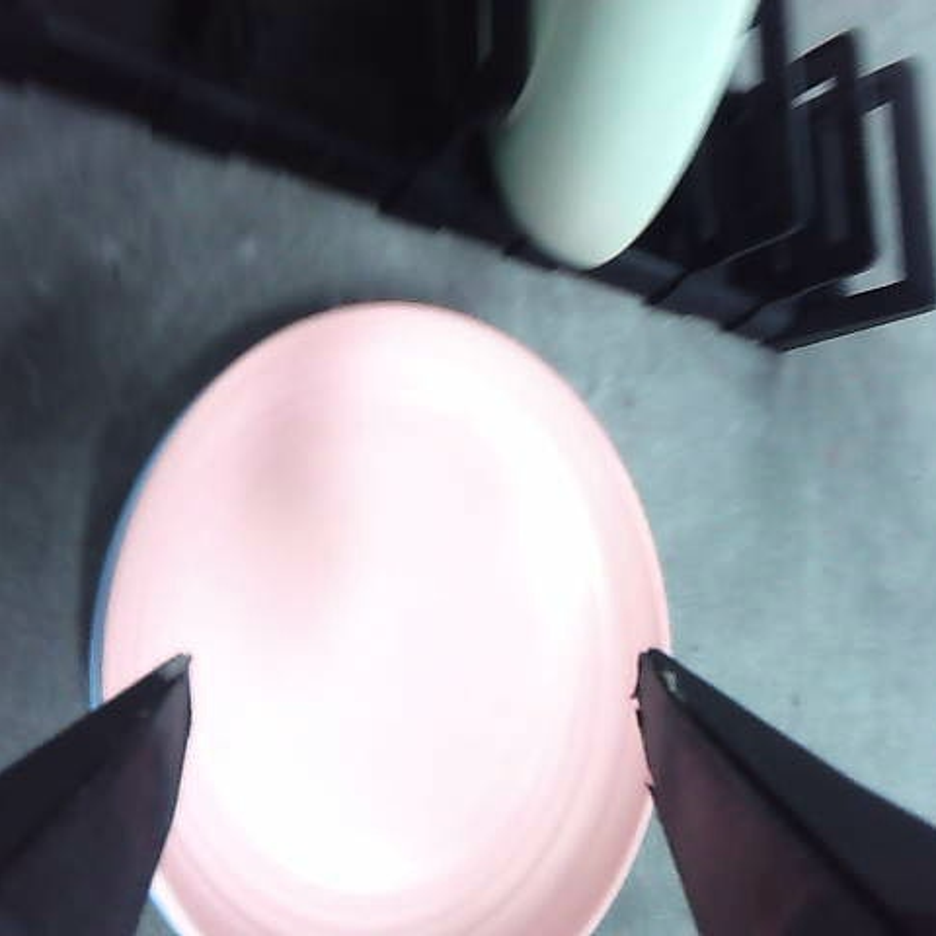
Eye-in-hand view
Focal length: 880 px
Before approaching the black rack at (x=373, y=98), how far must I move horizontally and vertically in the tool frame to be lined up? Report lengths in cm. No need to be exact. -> Left: 2 cm / up: 8 cm
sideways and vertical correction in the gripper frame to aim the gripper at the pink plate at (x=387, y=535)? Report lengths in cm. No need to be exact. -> Left: 1 cm / down: 5 cm
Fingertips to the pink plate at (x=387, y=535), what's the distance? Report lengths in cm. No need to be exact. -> Approx. 16 cm
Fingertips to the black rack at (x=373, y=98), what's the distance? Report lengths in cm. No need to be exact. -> Approx. 24 cm
